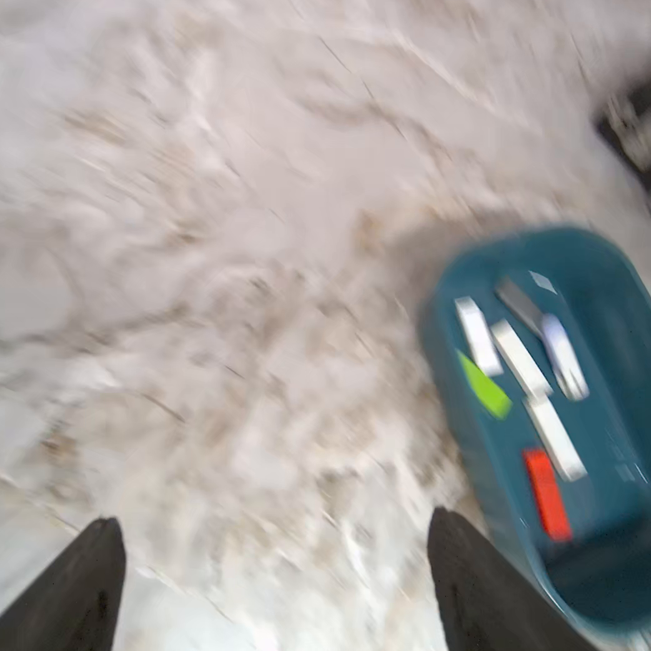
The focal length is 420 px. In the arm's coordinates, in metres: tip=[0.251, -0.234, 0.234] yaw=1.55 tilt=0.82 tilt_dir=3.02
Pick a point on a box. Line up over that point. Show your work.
Box: pixel (646, 396)
Going straight down, the gripper lands at: (244, 481)
Gap right in the image ≈ 0.293 m
Gap up in the image ≈ 0.055 m
Image right, in the arm's axes = (cos(yaw), sin(yaw)) = (cos(1.55), sin(1.55)) = (0.021, 1.000)
Image up, in the arm's axes = (-sin(yaw), cos(yaw)) = (-1.000, 0.021)
Move = gap right · image right + gap up · image up = 0.293 · (0.021, 1.000) + 0.055 · (-1.000, 0.021) = (-0.049, 0.294) m
Target = tip + move = (0.251, -0.234) + (-0.049, 0.294) = (0.202, 0.060) m
Distance to move = √((-0.049)² + 0.294²) = 0.298 m
Lined up already (within 0.02 m)? 0.298 ≥ 0.02, so no
